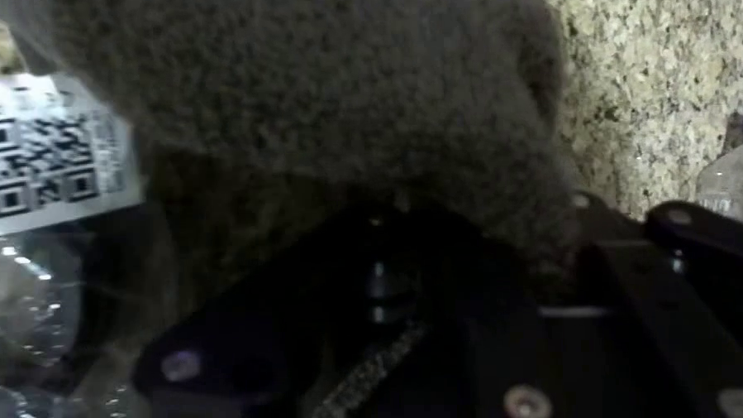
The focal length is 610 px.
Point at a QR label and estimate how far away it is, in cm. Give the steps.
Location: (49, 168)
Endpoints: (31, 75), (59, 222)
Size in the image = √((59 − 31)² + (222 − 75)²) = 150 px
True size ≈ 4.9 cm
Depth = focal length × true size ÷ size in the image = 610 × 4.9 ÷ 150 = 19.9 cm
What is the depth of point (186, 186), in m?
0.256
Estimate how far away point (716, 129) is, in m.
0.436
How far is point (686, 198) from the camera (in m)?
0.427
